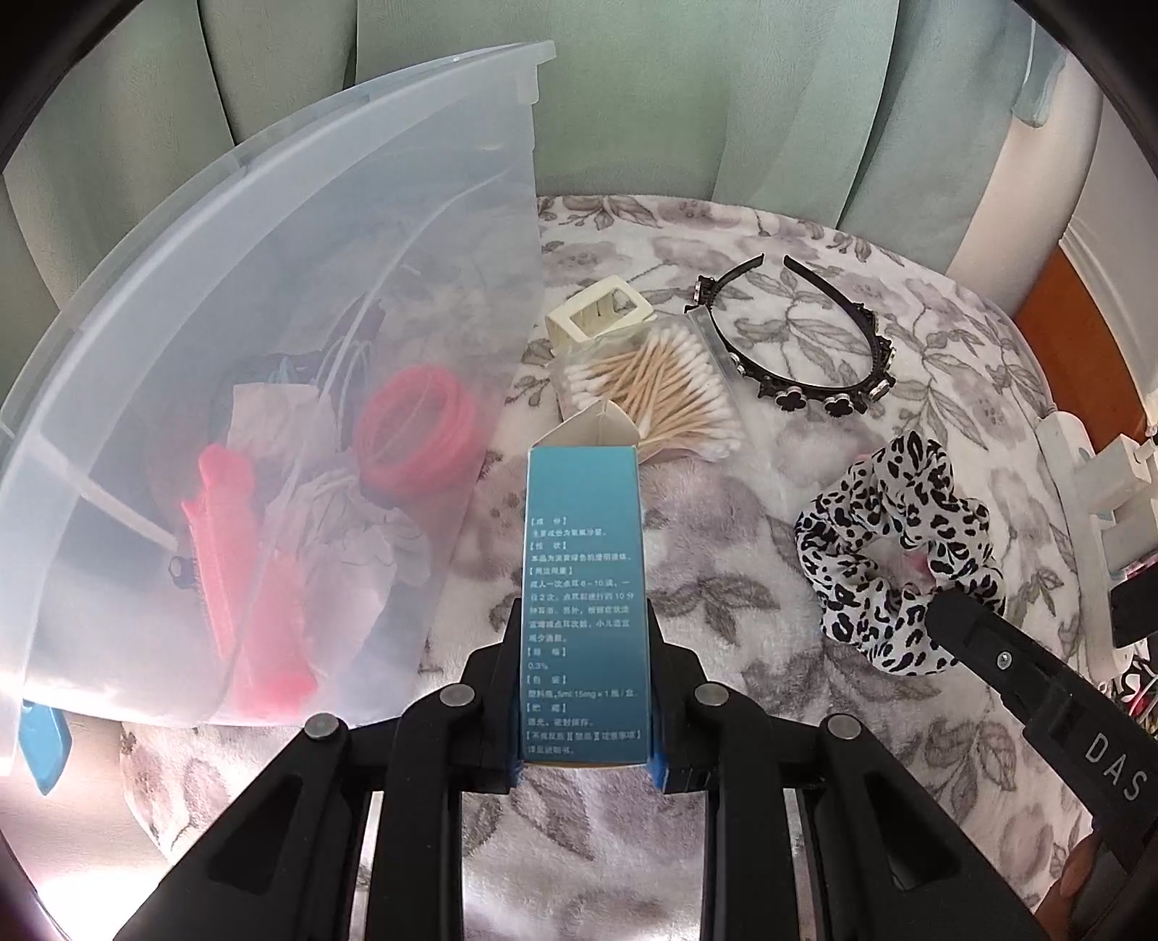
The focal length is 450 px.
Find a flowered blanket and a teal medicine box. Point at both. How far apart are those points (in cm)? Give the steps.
Flowered blanket: pixel (724, 579), depth ≈ 17.0 cm
Teal medicine box: pixel (583, 601), depth ≈ 8.6 cm
Gap across the image ≈ 5.9 cm
Depth gap = 17.0 - 8.6 = 8.4 cm
Straight-line distance = sqrt(gap across the image^2 + depth gap^2) = sqrt(5.9^2 + 8.4^2) = 10.3 cm
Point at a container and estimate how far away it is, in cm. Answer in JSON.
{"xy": [305, 239], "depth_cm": 5.7}
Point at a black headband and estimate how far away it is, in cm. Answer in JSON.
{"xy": [811, 363], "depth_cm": 21.9}
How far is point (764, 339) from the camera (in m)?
0.231
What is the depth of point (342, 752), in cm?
6.1
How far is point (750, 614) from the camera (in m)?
0.161
